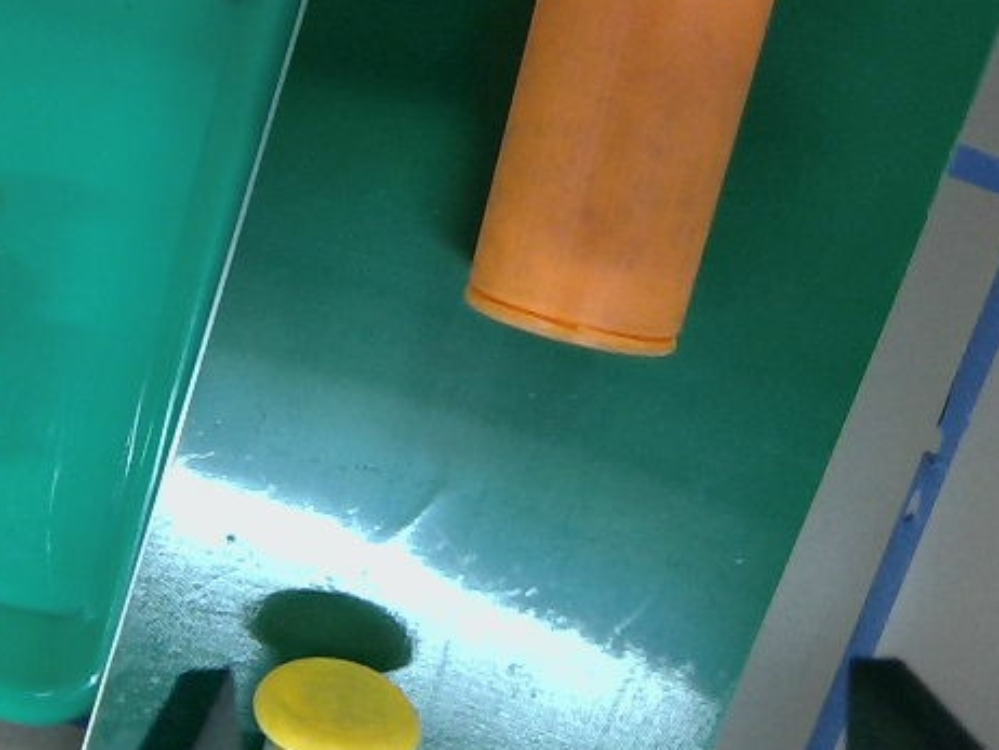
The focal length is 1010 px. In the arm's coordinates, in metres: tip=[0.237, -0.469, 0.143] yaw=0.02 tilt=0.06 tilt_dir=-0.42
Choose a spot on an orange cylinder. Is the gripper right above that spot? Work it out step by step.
Orange cylinder: pixel (656, 1)
Going straight down, the gripper lands at: (493, 523)
Gap right in the image: about 0.027 m
Gap up in the image: about 0.111 m
Image right, in the arm's axes = (cos(yaw), sin(yaw)) = (cos(0.02), sin(0.02)) = (1.000, 0.020)
Image up, in the arm's axes = (-sin(yaw), cos(yaw)) = (-0.020, 1.000)
Move = gap right * image right + gap up * image up = 0.027 * (1.000, 0.020) + 0.111 * (-0.020, 1.000) = (0.025, 0.112) m
Target = tip + move = (0.237, -0.469) + (0.025, 0.112) = (0.262, -0.357) m
Length of the move = sqrt(0.025^2 + 0.112^2) = 0.115 m
Lined up (within 0.02 m)? 0.115 >= 0.02, so no
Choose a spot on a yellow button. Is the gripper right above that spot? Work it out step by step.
Yellow button: pixel (338, 714)
Going straight down, the gripper lands at: (493, 523)
Gap right in the image: about -0.037 m
Gap up in the image: about -0.038 m
Image right, in the arm's axes = (cos(yaw), sin(yaw)) = (cos(0.02), sin(0.02)) = (1.000, 0.020)
Image up, in the arm's axes = (-sin(yaw), cos(yaw)) = (-0.020, 1.000)
Move = gap right * image right + gap up * image up = -0.037 * (1.000, 0.020) + (-0.038) * (-0.020, 1.000) = (-0.036, -0.039) m
Target = tip + move = (0.237, -0.469) + (-0.036, -0.039) = (0.201, -0.508) m
Length of the move = sqrt((-0.036)^2 + (-0.039)^2) = 0.053 m
Lined up (within 0.02 m)? 0.053 >= 0.02, so no
